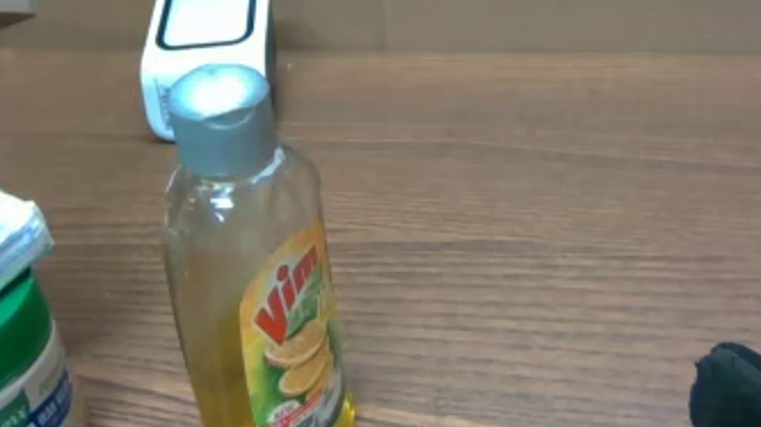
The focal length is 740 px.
Question: Sweeping your eyes across the image from right to left, which do you reach first, the green-lidded jar located at 19,407 or the bottle located at 247,270?
[1] the green-lidded jar [2] the bottle
Answer: 2

Question: Would the bottle located at 247,270 appear on the right or left if this photo were shown mirrored?
[1] left [2] right
Answer: 2

Question: To tow the green-lidded jar located at 19,407 further from the centre of the photo, which side of it should the rope be tied to, right or left?
[1] left [2] right
Answer: 1

Question: Does a band rising from the image's bottom edge touch the green-lidded jar located at 19,407 before it touches the bottle located at 247,270?
[1] yes [2] no
Answer: 1

